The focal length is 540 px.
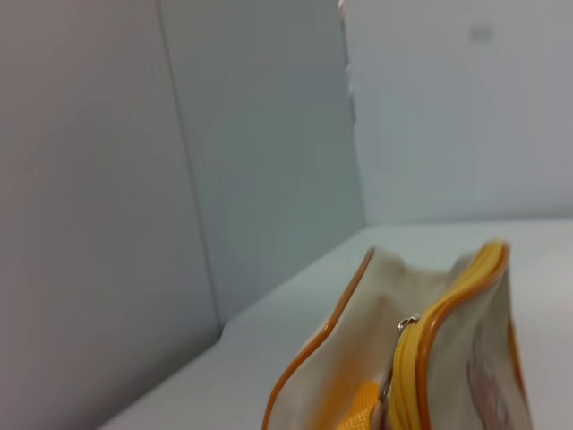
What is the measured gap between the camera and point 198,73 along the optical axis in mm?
580

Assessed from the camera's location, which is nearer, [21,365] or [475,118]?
[21,365]

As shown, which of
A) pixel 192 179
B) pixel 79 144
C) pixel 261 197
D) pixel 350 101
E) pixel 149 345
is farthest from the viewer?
pixel 350 101

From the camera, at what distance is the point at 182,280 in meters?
0.541

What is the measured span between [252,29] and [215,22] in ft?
0.228

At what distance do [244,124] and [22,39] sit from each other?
27.9 centimetres

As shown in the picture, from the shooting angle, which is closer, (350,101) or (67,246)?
(67,246)

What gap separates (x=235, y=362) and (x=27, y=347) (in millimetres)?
181

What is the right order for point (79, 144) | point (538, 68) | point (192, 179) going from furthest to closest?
point (538, 68), point (192, 179), point (79, 144)

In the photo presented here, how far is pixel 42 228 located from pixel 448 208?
61.6cm

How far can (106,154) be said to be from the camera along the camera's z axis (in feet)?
1.551

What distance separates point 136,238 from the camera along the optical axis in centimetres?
49.5

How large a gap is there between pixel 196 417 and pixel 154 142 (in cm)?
25.2

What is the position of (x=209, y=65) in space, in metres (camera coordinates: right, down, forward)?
(-0.077, -0.165, 0.596)

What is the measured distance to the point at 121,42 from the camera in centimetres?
49.3

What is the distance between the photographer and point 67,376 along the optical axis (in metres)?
0.430

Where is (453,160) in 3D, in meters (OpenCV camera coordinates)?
(0.261, -0.086, 0.828)

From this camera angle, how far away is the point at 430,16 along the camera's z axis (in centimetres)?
79.4

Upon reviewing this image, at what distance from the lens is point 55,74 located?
434 millimetres

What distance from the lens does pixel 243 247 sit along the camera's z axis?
2.075 ft

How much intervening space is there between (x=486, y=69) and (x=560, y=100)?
107 mm

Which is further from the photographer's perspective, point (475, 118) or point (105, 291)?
point (475, 118)

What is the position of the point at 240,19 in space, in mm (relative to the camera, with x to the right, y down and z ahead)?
(-47, -234, 646)
